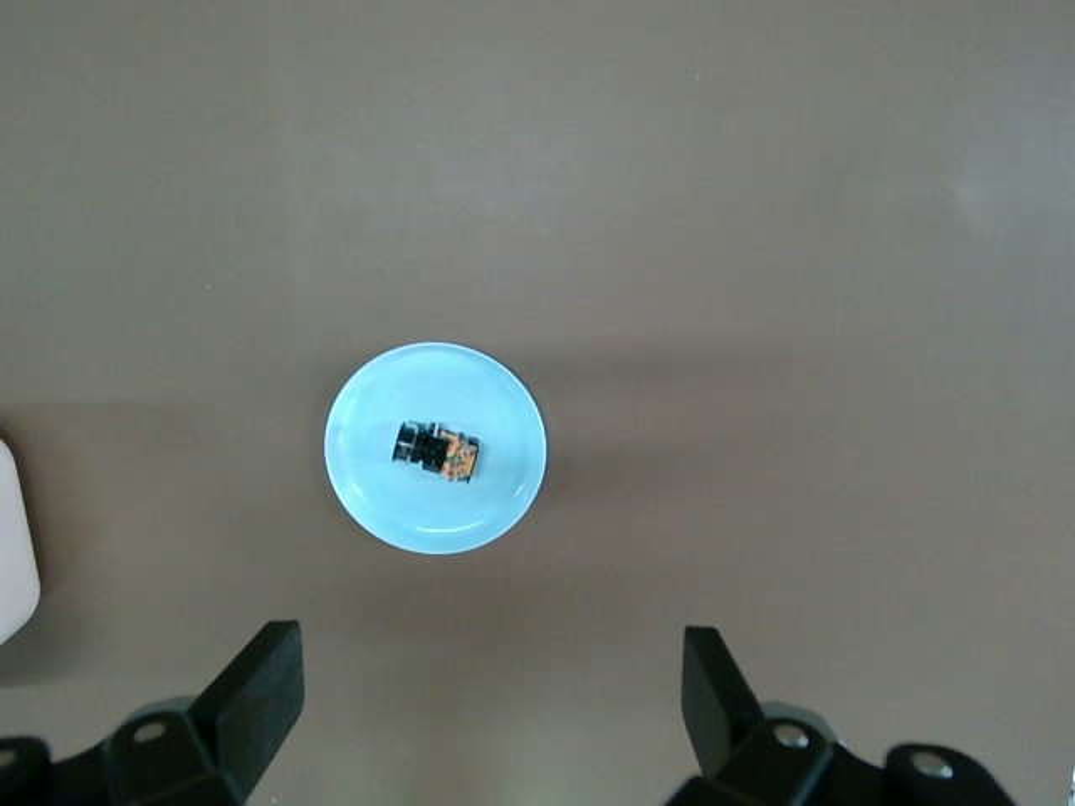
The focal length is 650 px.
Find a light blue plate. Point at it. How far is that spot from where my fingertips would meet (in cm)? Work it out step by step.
Where the fingertips would meet: at (499, 642), depth ≈ 16.4 cm
Light blue plate: at (449, 385), depth ≈ 54.8 cm
Forward = object depth − fingertip depth = 54.8 − 16.4 = 38.4 cm
Right of the fingertips ≈ -6.7 cm
Down from the fingertips ≈ -7.7 cm
Total distance = √(forward² + right² + down²) = √(38.4² + (-6.7)² + (-7.7)²) = 39.7 cm
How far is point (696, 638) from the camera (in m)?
0.139
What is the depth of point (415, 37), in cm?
49.3
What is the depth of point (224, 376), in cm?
54.1
